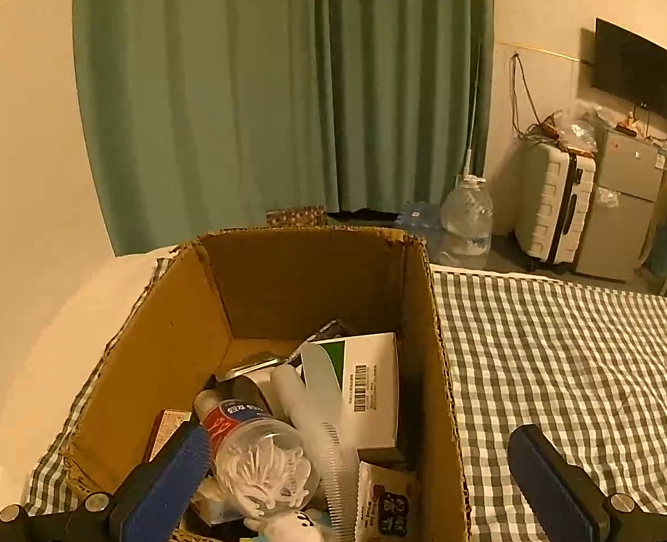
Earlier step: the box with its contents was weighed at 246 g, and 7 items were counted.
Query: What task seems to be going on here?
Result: The gripper seems to be picking items out of a cardboard box or putting them into it.
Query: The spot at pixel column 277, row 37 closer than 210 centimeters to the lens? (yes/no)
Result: Yes.
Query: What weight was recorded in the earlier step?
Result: 246 g
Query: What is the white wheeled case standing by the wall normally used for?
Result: Carrying belongings when travelling
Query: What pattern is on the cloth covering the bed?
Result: Dark and white checks
